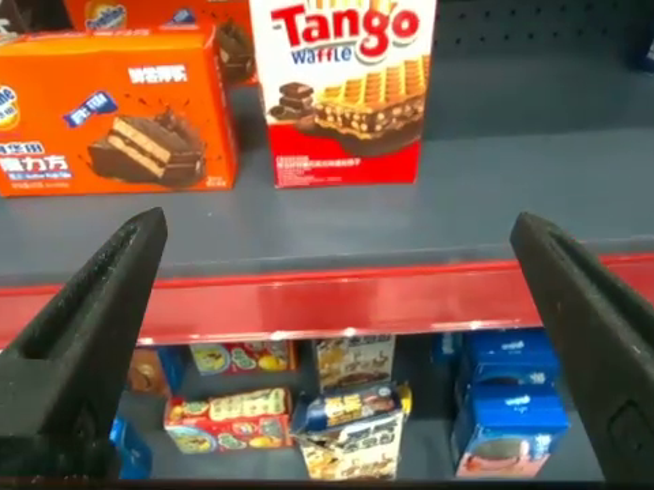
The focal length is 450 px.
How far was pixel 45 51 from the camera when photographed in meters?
0.243

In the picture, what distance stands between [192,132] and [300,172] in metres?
0.072

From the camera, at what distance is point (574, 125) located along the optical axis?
1.198 ft

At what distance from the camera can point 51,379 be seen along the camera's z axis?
0.069 meters

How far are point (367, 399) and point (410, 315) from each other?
23.7cm

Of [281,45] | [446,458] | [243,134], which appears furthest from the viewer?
[446,458]

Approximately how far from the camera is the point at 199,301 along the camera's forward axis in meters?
0.250

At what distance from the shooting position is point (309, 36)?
0.785ft

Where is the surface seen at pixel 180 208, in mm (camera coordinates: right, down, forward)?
(-96, -24, 291)

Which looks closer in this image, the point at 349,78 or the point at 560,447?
the point at 349,78

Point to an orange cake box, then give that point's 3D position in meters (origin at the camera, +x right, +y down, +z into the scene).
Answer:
[87, 109], at (-0.144, -0.081, 0.263)

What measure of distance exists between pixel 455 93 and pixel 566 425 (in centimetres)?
35.3

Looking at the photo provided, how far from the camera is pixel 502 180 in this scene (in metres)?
0.312

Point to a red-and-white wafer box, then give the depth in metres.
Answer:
(345,89), 0.261 metres

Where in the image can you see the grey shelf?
(481, 204)

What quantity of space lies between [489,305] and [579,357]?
0.172m

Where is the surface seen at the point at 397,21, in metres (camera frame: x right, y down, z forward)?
(0.036, -0.117, 0.239)

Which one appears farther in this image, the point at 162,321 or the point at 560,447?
the point at 560,447

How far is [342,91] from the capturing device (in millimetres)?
262

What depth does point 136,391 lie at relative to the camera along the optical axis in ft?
1.966
